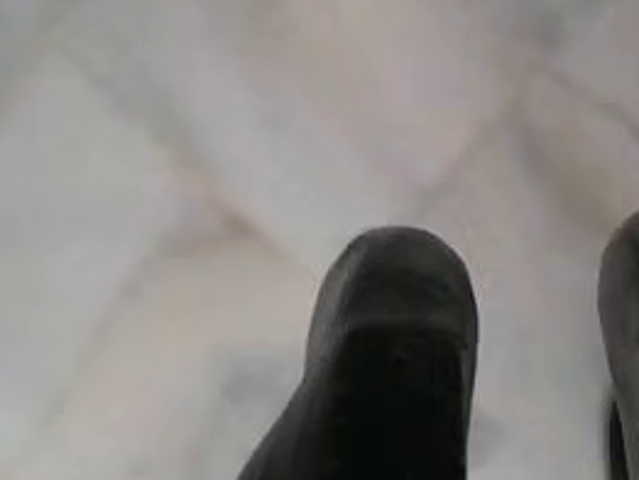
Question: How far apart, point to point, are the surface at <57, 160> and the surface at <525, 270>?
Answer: about 324 millimeters

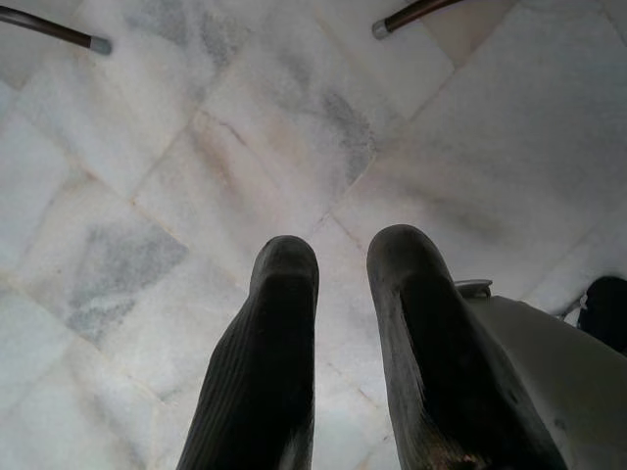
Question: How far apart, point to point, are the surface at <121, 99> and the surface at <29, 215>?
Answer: about 268 millimeters

